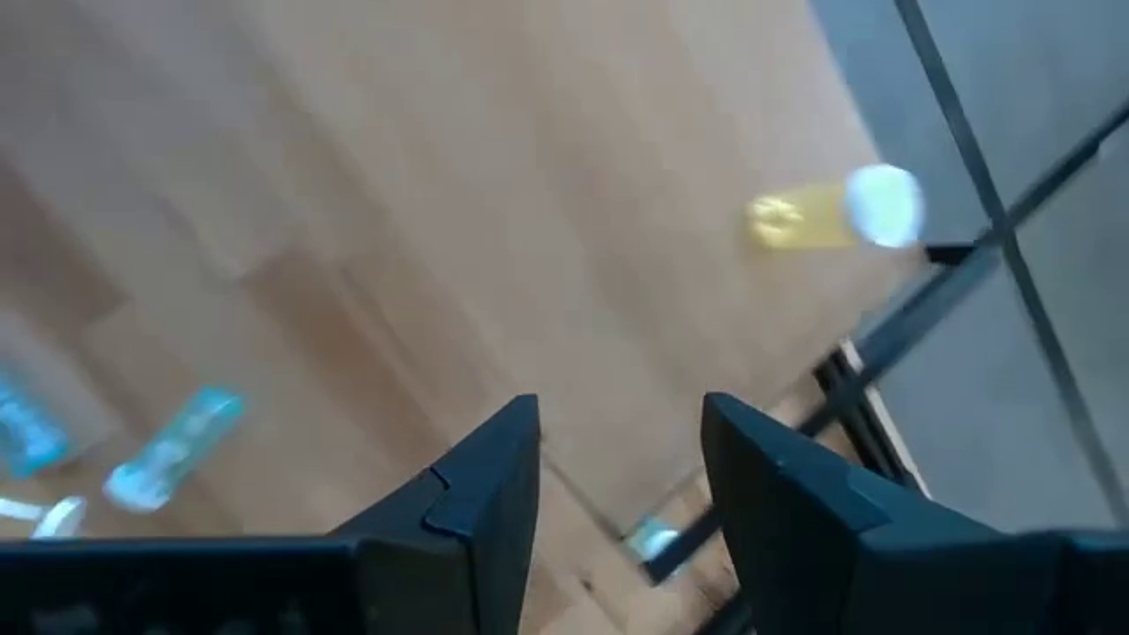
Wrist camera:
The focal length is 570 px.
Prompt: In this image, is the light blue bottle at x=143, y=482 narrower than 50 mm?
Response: yep

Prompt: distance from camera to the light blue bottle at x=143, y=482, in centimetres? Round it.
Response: 29 cm

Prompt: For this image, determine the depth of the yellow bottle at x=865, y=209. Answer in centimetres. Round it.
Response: 18 cm

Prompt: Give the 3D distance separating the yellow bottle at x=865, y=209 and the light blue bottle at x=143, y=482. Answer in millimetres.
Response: 350 mm

